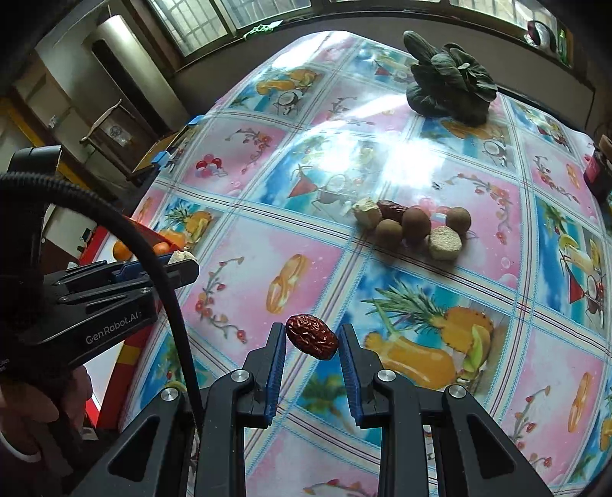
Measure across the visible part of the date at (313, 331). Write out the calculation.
Physical size ≈ 1.9 cm
Endpoints: (303, 351), (320, 319)
Size in pixels = √((320 − 303)² + (351 − 319)²) = 36 px
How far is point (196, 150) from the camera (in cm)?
30.3
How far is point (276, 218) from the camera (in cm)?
22.7
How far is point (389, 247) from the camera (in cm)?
18.0
